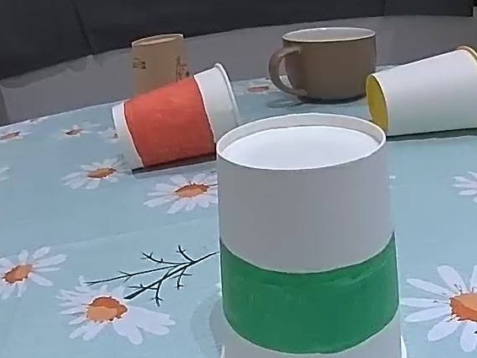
- If the photo is trimmed a little at a time from the bottom, which of the tan cup near x=157, y=56 or the orange cup near x=176, y=122 gets cut off first?
- the orange cup
- Which side should I shove the tan cup near x=157, y=56 from, right or left, so it slides out of the frame across the closer side edge?
- right
- Which of the orange cup near x=176, y=122 or the tan cup near x=157, y=56 has the larger y coordinate if y increases upward in the image?
- the tan cup
